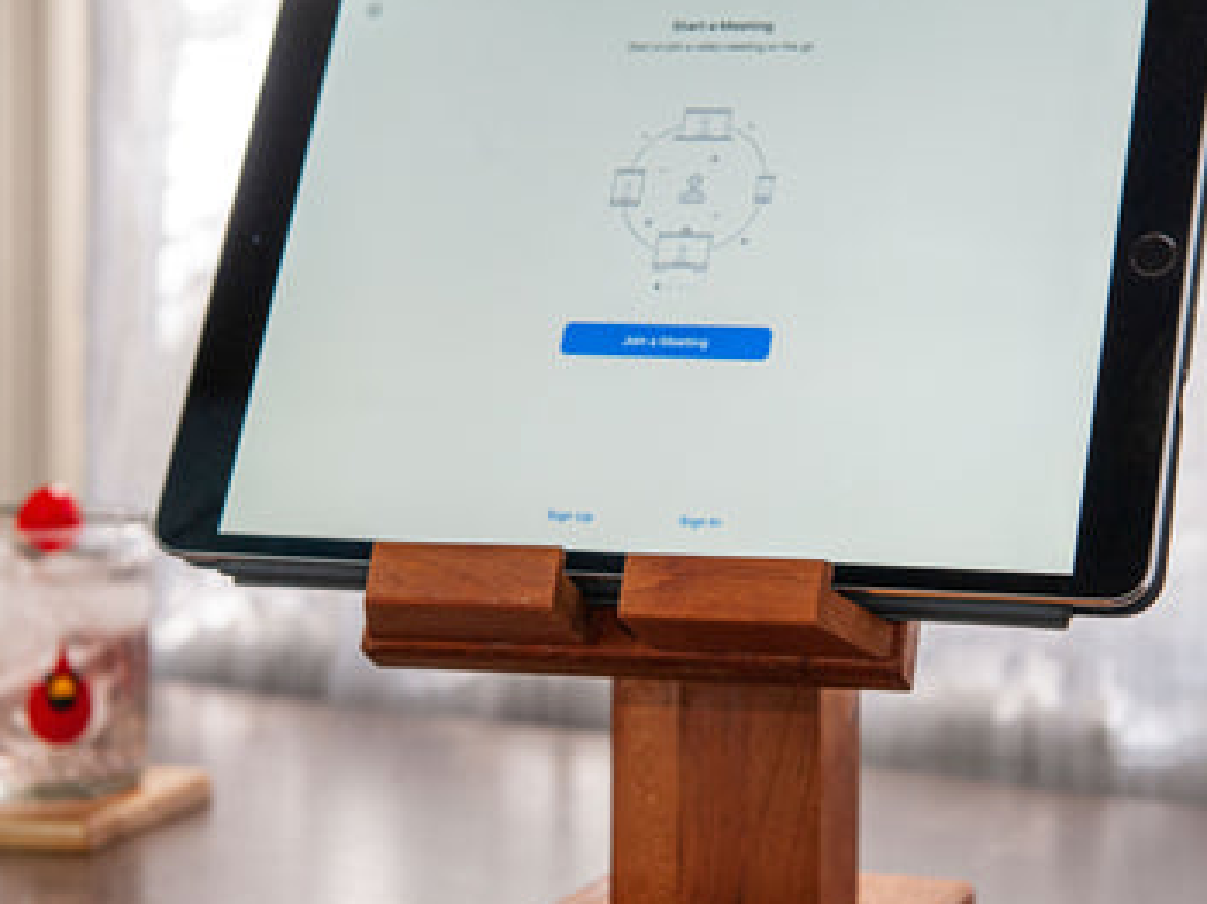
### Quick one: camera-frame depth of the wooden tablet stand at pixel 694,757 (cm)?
84.7

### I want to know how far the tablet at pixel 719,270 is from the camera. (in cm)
82.7

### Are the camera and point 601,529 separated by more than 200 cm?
no

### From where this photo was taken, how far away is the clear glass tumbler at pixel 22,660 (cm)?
102.5

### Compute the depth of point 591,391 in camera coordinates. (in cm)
82.5

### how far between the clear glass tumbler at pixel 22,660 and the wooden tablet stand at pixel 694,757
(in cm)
27.4

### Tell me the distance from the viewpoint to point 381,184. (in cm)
86.4

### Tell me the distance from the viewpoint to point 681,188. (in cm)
83.6

